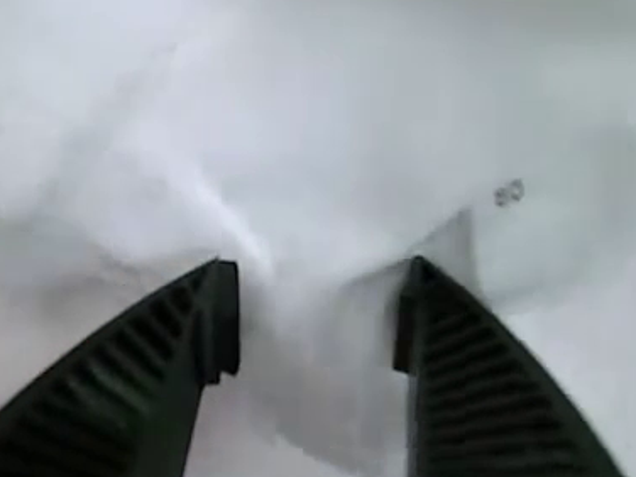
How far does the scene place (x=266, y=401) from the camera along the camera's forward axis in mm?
141

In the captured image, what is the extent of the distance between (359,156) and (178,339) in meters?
0.040

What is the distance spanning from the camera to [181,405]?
0.367 feet

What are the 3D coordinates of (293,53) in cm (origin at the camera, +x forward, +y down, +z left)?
(11.5, -2.8, 0.4)

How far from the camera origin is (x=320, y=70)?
4.56 inches

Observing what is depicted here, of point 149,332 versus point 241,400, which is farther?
point 241,400

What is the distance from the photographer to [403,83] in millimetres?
116

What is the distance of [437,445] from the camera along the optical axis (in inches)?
3.58

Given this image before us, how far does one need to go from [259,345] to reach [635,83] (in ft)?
0.243

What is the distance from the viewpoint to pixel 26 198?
12.9 cm

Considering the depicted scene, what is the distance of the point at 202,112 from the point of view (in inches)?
4.73

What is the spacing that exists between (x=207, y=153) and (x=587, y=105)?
0.059m

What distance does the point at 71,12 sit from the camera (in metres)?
0.115

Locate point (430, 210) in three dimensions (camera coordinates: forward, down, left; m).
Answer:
(0.124, -0.005, -0.018)

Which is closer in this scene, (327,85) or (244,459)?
(327,85)

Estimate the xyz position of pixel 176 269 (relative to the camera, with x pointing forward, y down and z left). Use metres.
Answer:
(0.132, 0.005, 0.024)

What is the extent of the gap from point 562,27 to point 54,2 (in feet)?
0.251

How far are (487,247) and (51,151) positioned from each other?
0.241ft

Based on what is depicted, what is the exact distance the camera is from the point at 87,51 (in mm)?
118

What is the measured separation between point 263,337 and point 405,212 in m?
0.034
